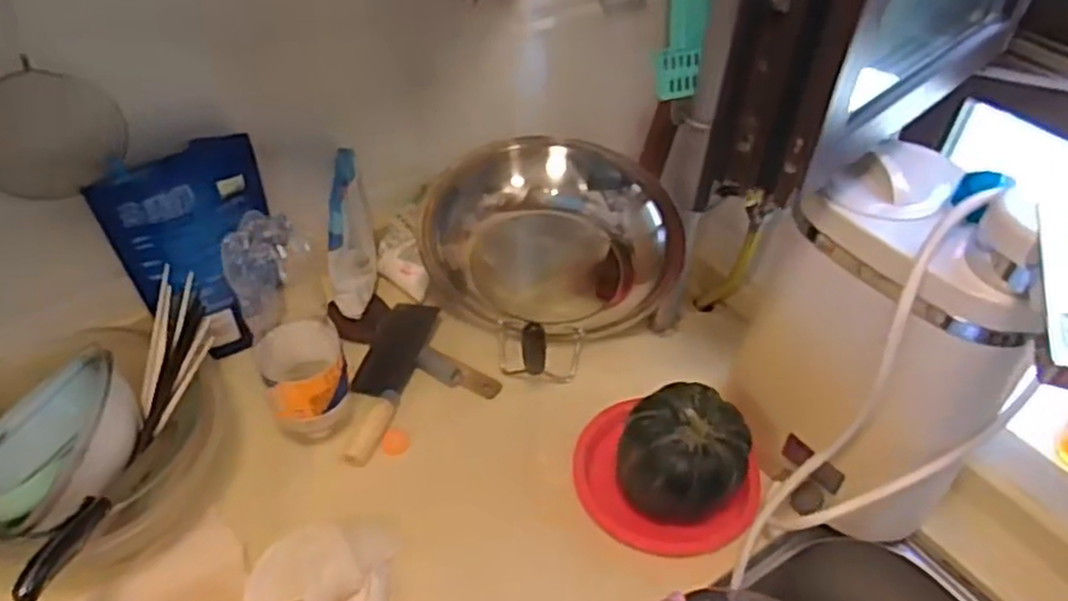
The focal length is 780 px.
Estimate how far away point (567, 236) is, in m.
0.876
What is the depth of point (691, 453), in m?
0.735
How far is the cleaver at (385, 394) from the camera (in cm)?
94.0
